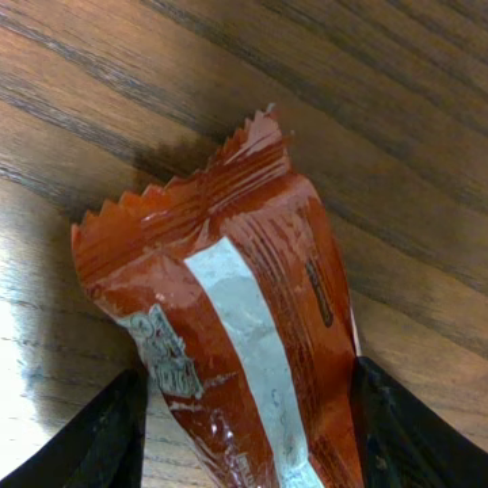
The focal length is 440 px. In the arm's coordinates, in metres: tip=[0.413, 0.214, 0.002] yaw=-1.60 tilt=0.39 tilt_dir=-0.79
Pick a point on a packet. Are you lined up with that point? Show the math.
Packet: pixel (209, 269)
Going straight down, the gripper lands at: (233, 403)
Gap right in the image ≈ -0.007 m
Gap up in the image ≈ 0.032 m
Image right, in the arm's axes = (cos(yaw), sin(yaw)) = (cos(-1.60), sin(-1.60)) = (-0.029, -1.000)
Image up, in the arm's axes = (-sin(yaw), cos(yaw)) = (1.000, -0.029)
Move = gap right × image right + gap up × image up = -0.007 × (-0.029, -1.000) + 0.032 × (1.000, -0.029) = (0.032, 0.006) m
New position = tip + move = (0.413, 0.214) + (0.032, 0.006) = (0.445, 0.220) m
Distance to move = √(0.032² + 0.006²) = 0.033 m
Lined up (within 0.02 m)? 0.033 ≥ 0.02, so no
